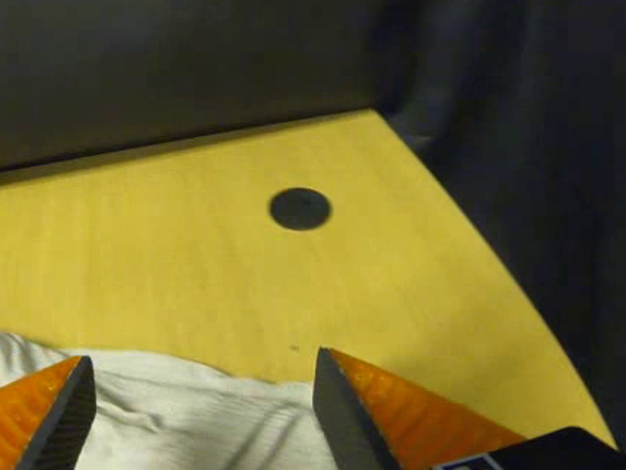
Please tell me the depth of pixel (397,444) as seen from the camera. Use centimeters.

about 9.9 centimeters

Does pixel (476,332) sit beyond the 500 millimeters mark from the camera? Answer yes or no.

no

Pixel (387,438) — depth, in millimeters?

about 102 millimeters

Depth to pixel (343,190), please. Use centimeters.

about 43.0 centimeters

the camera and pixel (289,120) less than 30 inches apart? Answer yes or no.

yes

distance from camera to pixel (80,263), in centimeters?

about 34.2 centimeters

